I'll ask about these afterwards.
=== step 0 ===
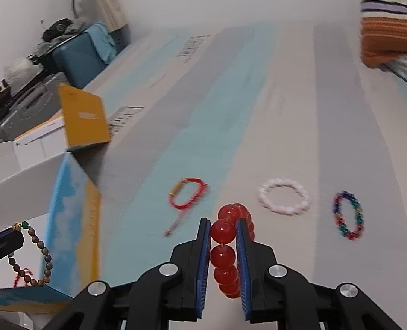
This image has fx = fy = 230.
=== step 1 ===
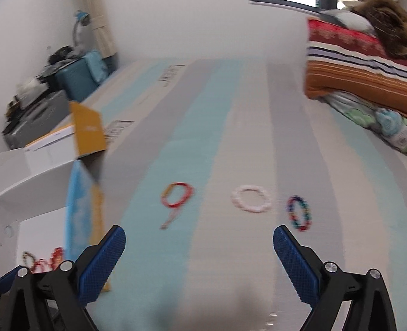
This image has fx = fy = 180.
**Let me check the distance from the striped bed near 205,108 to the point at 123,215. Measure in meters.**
approx. 0.464m

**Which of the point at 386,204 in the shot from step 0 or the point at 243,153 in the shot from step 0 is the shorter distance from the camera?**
the point at 386,204 in the shot from step 0

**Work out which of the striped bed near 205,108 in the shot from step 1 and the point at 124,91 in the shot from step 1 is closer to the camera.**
the striped bed near 205,108 in the shot from step 1

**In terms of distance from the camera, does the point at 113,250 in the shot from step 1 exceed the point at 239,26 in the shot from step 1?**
nope

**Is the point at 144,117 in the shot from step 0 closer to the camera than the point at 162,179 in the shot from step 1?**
nope

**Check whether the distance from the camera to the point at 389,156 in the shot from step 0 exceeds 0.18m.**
yep

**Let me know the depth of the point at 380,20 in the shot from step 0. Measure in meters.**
approx. 0.459m

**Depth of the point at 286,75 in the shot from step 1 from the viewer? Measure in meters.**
approx. 0.835m

